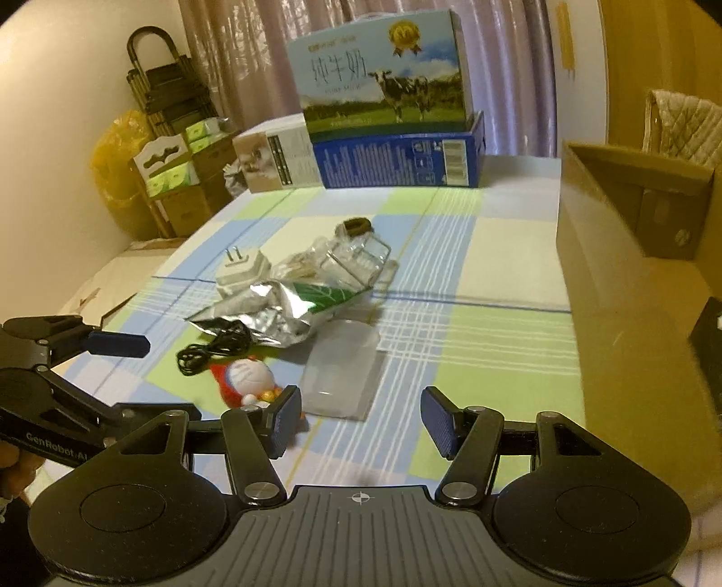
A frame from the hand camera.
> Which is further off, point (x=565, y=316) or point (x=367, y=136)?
point (x=367, y=136)
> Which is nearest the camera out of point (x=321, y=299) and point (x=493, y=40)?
point (x=321, y=299)
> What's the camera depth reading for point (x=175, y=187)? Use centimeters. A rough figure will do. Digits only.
109
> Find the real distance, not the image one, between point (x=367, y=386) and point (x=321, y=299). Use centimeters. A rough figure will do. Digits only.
8
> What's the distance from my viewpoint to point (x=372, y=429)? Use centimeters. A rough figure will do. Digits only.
23
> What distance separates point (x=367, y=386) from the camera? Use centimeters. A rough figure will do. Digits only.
26
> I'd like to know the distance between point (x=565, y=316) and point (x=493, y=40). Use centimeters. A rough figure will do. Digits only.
133
